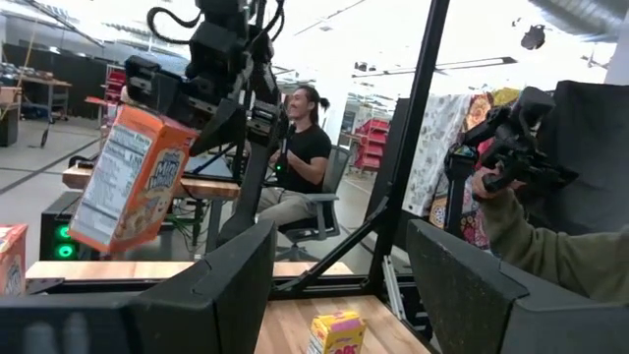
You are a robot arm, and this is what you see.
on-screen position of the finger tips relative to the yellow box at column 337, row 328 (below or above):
above
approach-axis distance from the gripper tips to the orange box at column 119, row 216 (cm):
14.0
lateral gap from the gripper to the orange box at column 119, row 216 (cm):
17.5 left
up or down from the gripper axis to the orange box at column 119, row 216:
down
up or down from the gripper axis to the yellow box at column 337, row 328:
down
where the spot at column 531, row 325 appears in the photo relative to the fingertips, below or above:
below
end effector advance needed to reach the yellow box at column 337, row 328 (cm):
26.9
